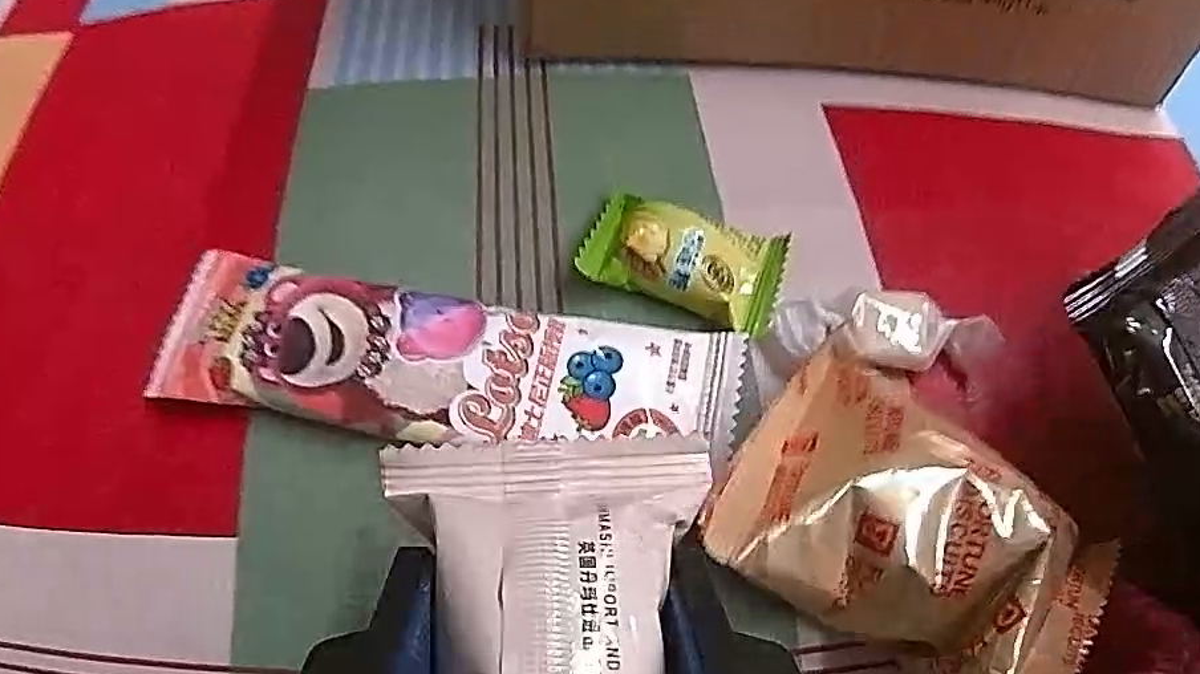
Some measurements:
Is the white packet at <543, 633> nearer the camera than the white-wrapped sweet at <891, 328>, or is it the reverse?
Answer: the white packet
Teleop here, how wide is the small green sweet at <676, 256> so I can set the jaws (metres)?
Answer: ~0.022 meters
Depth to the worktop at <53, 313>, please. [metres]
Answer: ~0.181 meters
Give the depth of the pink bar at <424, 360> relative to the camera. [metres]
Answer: ~0.162 meters
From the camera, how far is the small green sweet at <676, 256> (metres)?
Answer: ~0.172 meters
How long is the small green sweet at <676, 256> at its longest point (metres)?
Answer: ~0.045 meters
